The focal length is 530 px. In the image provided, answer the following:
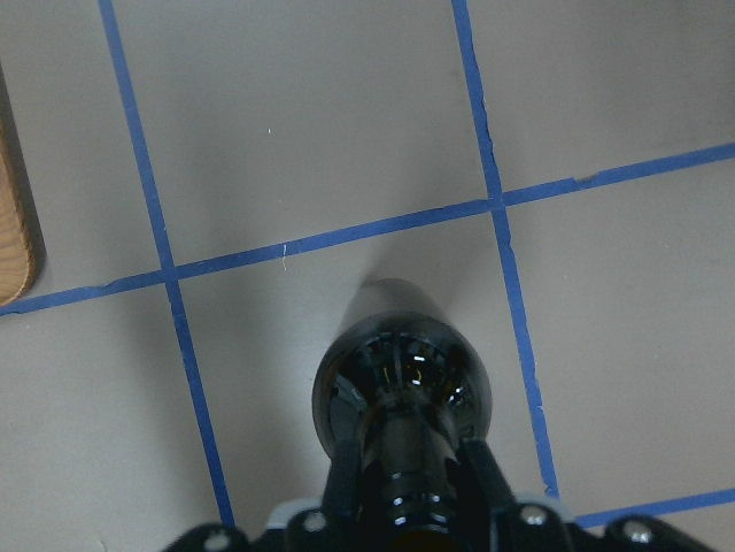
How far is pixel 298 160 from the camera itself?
1.237 ft

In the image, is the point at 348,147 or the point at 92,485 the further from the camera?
the point at 92,485

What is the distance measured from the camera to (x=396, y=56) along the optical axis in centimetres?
36.7

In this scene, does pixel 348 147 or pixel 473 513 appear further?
pixel 348 147

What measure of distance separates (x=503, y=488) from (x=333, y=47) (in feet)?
1.06

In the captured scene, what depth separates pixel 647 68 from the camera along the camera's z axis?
0.36 m

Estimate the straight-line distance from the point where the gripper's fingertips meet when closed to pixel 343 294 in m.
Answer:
0.23

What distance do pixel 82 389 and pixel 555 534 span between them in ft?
1.29

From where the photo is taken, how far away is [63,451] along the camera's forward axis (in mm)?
406

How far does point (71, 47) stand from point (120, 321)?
0.20 m

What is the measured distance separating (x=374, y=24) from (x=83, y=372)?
332mm

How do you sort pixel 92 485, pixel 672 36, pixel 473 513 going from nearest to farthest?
pixel 473 513 → pixel 672 36 → pixel 92 485

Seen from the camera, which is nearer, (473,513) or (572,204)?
(473,513)

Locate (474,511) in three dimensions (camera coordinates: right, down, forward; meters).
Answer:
(0.025, 0.059, 0.131)

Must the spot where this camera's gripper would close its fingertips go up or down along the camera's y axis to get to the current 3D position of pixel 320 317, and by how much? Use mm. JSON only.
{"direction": "up", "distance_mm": 27}

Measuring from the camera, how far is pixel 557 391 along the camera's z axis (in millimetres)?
378

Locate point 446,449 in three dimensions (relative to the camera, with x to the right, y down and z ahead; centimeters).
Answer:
(2.1, 5.2, 15.7)

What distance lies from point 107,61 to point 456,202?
27.0cm

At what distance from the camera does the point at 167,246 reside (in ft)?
1.27

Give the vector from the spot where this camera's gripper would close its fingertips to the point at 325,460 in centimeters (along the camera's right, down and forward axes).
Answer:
(-4.7, 7.9, 23.4)

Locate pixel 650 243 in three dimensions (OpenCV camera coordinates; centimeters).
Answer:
(19.1, -2.0, 36.6)

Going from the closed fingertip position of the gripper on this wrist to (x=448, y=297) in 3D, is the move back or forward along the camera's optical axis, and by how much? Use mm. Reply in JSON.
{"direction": "forward", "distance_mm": 218}

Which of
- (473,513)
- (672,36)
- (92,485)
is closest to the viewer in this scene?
(473,513)

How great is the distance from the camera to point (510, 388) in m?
0.38

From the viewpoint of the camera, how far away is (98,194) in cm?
38.8

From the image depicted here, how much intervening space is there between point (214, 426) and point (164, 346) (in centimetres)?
7.0

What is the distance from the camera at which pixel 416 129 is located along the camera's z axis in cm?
37.0
